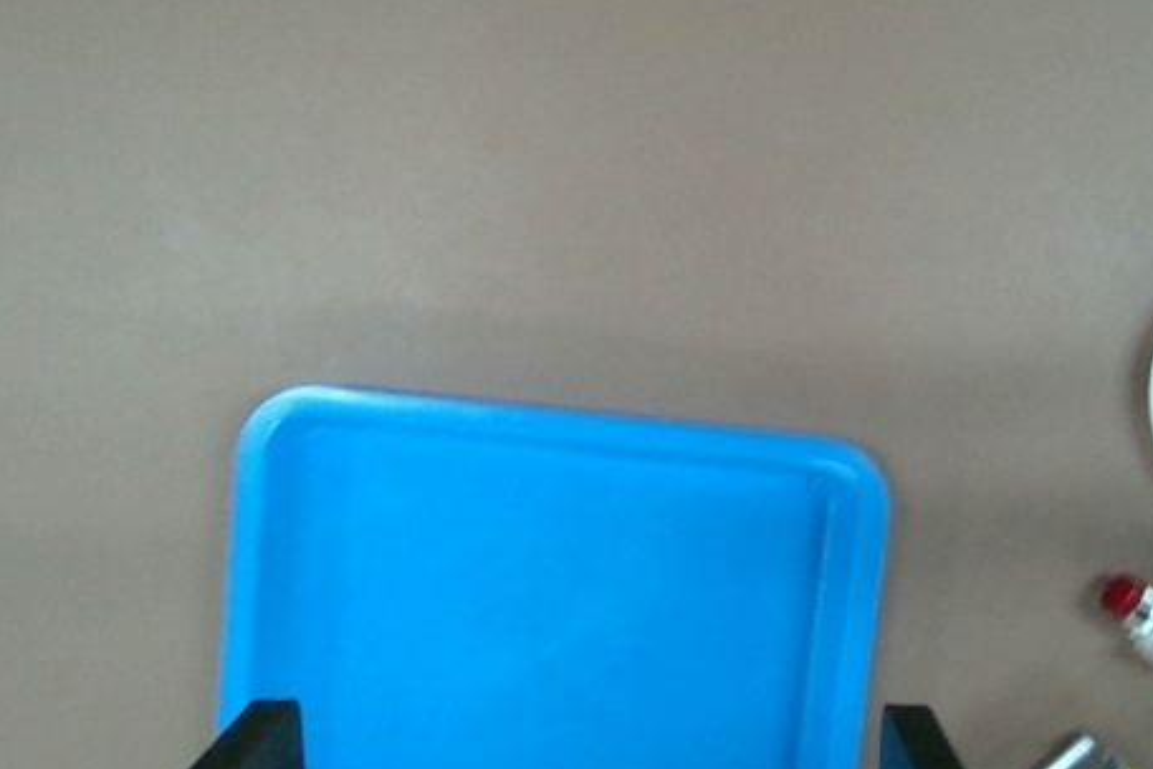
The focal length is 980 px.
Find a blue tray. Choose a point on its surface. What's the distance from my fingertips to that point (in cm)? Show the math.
Where the fingertips would meet: pixel (591, 758), depth ~ 16.4 cm
Blue tray: pixel (570, 641), depth ~ 53.2 cm
Ahead = object depth - fingertip depth = 53.2 - 16.4 = 36.8 cm
Right of the fingertips ~ -3.4 cm
Down from the fingertips ~ 7.5 cm
Total distance = sqrt(ahead**2 + right**2 + down**2) = sqrt(36.8**2 + (-3.4)**2 + 7.5**2) = 37.7 cm
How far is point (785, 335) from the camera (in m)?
0.53
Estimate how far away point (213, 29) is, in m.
0.51
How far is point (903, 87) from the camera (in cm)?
51.9
